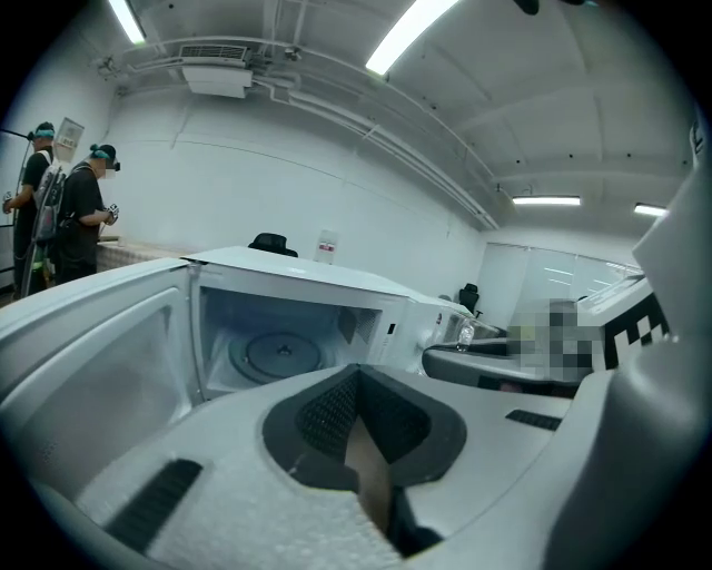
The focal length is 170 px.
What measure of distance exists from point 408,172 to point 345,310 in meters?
3.24

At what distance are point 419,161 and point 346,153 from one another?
1141 millimetres

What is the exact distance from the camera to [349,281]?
0.959 feet

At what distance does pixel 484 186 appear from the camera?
2857 mm

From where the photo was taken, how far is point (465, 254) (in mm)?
3774

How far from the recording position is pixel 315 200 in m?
2.19

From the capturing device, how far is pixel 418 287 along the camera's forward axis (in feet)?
10.90

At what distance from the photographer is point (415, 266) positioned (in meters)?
3.17

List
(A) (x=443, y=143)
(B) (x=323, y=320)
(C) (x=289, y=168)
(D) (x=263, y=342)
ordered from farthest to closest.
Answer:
(A) (x=443, y=143) → (C) (x=289, y=168) → (B) (x=323, y=320) → (D) (x=263, y=342)

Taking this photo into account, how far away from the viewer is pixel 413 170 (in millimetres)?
2711

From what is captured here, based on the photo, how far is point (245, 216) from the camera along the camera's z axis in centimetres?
187.2

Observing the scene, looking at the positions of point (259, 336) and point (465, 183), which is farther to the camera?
point (465, 183)

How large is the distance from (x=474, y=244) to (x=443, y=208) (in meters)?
1.55

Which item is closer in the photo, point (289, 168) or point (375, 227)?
point (289, 168)

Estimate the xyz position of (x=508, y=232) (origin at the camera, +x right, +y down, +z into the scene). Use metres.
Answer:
(3.826, -1.301, 3.277)

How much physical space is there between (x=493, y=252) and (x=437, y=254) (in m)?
1.88

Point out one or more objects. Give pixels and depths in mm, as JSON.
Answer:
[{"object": "bare turntable", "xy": [278, 350], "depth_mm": 366}]

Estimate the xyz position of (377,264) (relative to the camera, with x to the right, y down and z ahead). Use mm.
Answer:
(357, -329, 2813)
